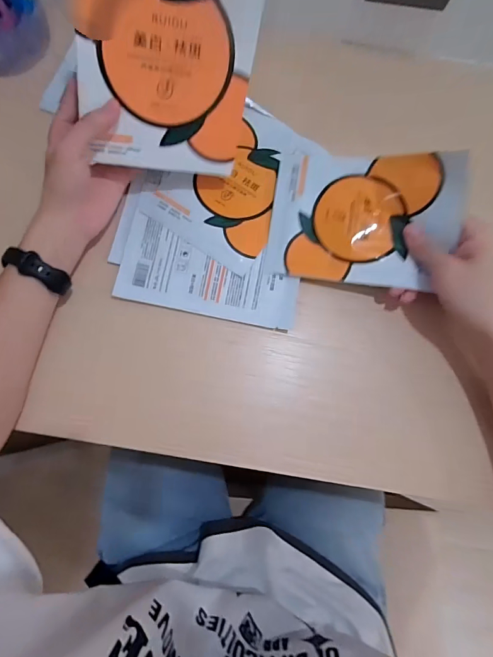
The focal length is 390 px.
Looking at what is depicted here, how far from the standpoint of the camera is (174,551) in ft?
1.589

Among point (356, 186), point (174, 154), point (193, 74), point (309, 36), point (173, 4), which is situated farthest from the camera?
point (309, 36)

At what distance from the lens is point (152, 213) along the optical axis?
0.387m

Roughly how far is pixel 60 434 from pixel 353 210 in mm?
367

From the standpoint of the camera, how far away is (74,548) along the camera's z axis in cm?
97.0

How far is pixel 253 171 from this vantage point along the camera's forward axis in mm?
408

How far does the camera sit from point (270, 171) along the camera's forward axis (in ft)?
1.335

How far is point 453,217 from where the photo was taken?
0.358 metres

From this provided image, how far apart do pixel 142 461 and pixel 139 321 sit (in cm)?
21.9

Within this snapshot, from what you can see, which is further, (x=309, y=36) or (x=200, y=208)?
(x=309, y=36)

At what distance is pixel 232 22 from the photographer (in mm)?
292

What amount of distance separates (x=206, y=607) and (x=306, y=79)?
584 mm

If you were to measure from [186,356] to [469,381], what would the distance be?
0.300 metres

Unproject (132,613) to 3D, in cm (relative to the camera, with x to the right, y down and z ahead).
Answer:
(-8.6, 21.0, 28.9)

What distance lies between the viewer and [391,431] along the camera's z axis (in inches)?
16.76

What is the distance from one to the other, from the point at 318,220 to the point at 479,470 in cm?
28.2

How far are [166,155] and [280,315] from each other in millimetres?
188

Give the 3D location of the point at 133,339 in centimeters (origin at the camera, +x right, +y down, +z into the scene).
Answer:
(-13.3, 1.1, 44.2)

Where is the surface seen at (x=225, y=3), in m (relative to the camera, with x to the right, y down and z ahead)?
(-0.017, -0.247, 0.283)

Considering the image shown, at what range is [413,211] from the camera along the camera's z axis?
0.376m

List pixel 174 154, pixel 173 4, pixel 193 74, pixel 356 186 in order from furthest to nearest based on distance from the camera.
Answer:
1. pixel 356 186
2. pixel 174 154
3. pixel 193 74
4. pixel 173 4

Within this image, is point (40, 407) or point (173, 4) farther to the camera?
point (40, 407)

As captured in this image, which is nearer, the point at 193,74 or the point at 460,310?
the point at 193,74
